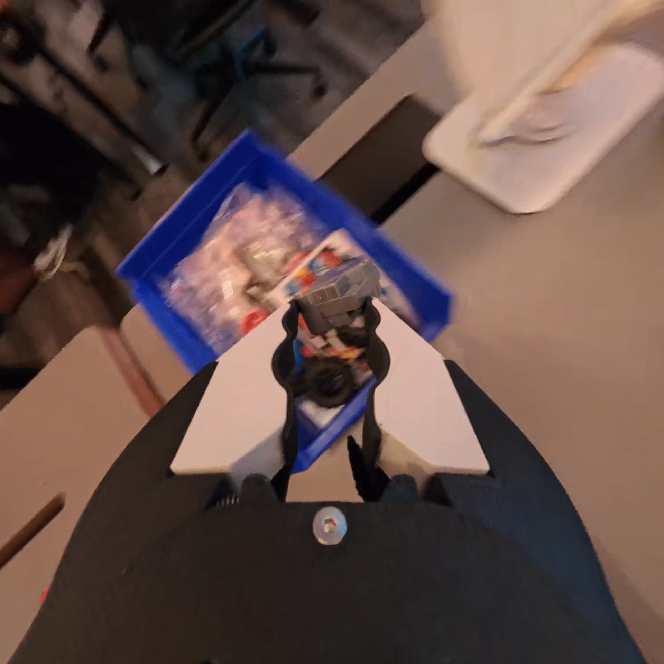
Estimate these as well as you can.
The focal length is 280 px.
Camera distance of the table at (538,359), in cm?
29.5cm
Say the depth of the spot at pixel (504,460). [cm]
6.3cm
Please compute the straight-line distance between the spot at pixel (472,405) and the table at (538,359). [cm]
28.3cm
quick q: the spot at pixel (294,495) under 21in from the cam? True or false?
true
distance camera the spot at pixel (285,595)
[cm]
4.1cm
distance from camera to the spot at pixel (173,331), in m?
0.290m
